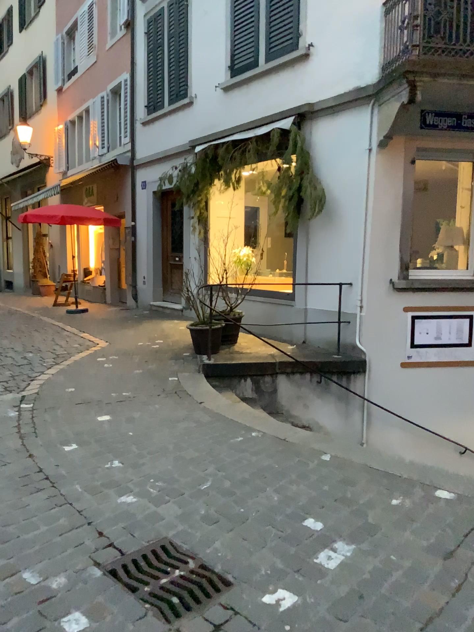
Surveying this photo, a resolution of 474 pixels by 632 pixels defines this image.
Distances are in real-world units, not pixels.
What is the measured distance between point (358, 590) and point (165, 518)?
1.03m

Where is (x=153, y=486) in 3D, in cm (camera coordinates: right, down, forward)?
(-48, 103, 304)

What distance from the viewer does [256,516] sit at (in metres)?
2.73

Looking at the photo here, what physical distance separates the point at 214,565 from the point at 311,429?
1734mm

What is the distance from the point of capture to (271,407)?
4.47 metres

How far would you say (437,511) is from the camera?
2727 mm

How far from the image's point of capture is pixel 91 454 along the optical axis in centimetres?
347

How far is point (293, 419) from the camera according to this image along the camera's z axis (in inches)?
165

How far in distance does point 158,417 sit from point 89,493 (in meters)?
1.28

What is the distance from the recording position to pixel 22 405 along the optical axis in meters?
4.45

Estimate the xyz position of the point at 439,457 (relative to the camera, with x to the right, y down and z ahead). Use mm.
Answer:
(1291, 937, 3316)

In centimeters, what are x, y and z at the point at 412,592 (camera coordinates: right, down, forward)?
(72, 116, 213)

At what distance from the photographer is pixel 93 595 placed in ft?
6.98

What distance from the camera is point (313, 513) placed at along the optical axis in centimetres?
274

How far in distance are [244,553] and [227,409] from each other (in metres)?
2.00

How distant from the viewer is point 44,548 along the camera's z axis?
2422 mm
